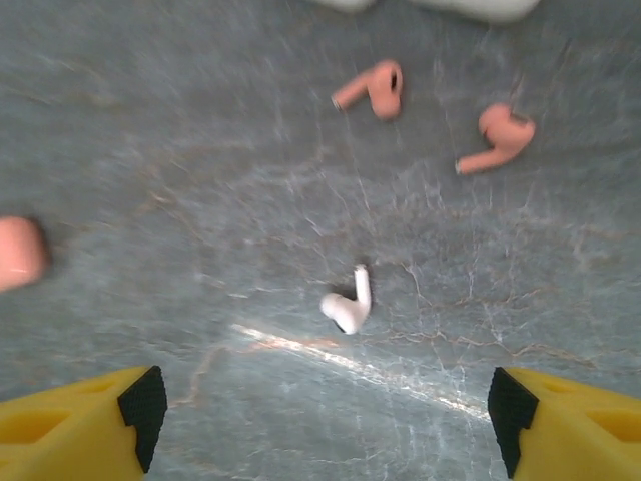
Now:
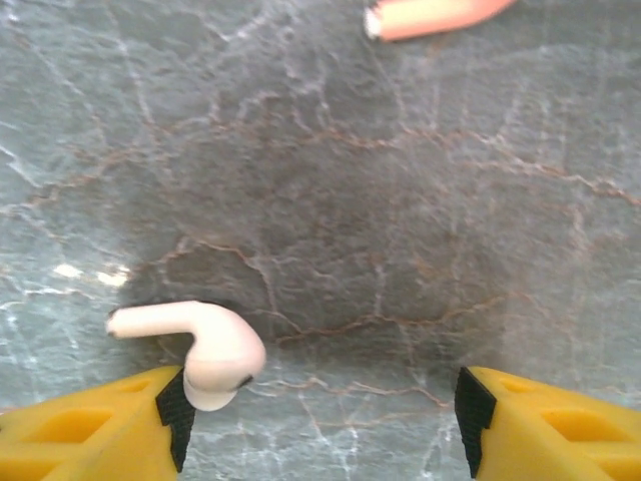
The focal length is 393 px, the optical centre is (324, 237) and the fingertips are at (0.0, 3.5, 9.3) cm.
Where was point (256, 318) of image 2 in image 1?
[409, 297]
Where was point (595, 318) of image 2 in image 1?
[602, 303]
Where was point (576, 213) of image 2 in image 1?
[575, 244]
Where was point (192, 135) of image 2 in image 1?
[384, 213]
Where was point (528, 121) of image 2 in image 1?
[538, 200]
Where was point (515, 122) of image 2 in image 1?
[532, 201]
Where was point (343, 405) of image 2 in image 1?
[455, 350]
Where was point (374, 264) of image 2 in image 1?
[467, 270]
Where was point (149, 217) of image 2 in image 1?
[364, 249]
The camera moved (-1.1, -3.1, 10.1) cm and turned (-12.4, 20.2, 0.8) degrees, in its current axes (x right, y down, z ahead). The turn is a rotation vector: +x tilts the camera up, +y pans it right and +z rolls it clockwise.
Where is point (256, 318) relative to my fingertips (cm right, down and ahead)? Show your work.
Match in image 1: (409, 297)
Lens distortion: small
Corrected for the turn = (409, 297) rotated by (12.4, -20.2, -0.8) degrees = (268, 210)
Parallax in y = 210 − 318 = -108 px
Pixels from centre = 210 − 237 = -27 px
Depth = (focal length × move down − pixels from centre × move ahead) / parallax = (393 × (-3.1) − (-27) × 10.1) / (-108) = (-1218.3 − (-272.7)) / (-108) = -945.6 / (-108) = 8.8 cm
Right of the camera = (x − centre x) × depth / focal length = (256 − 324) × 8.8 / 393 = -1.5 cm
Down from the camera = (y − centre y) × depth / focal length = (318 − 237) × 8.8 / 393 = 1.8 cm
Offset = (right, down, depth) − fingertips = (-1.5, 1.8, 8.8) − (0.0, 3.5, 9.3) = (-1.5, -1.7, -0.5) cm
Between the fingers? maybe
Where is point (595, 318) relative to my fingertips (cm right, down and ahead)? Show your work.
Match in image 1: (602, 303)
Lens distortion: small
Corrected for the turn = (602, 303) rotated by (12.4, -20.2, -0.8) degrees = (428, 211)
Parallax in x = 428 − 595 = -167 px
Pixels from centre = 428 − 324 = 104 px
Depth = (focal length × move right − pixels from centre × move ahead) / parallax = (393 × (-1.1) − 104 × 10.1) / (-167) = (-432.3 − 1050.4) / (-167) = -1482.7 / (-167) = 8.9 cm
Right of the camera = (x − centre x) × depth / focal length = (595 − 324) × 8.9 / 393 = 6.1 cm
Down from the camera = (y − centre y) × depth / focal length = (318 − 237) × 8.9 / 393 = 1.8 cm
Offset = (right, down, depth) − fingertips = (6.1, 1.8, 8.9) − (0.0, 3.5, 9.3) = (6.1, -1.7, -0.4) cm
Between the fingers? no
